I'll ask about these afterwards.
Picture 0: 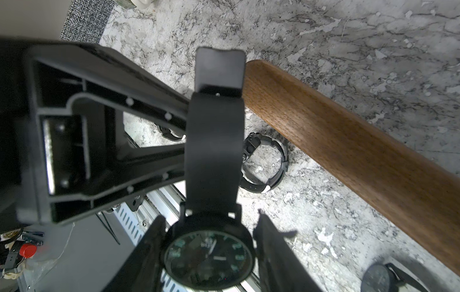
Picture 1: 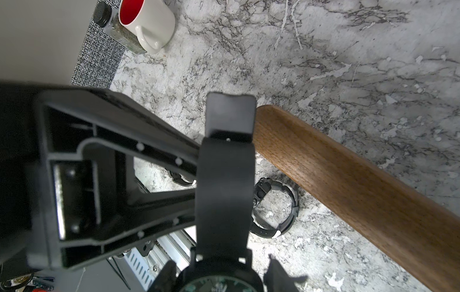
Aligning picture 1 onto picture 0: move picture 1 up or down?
up
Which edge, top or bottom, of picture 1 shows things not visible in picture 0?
top
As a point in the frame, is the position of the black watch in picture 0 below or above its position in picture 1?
above
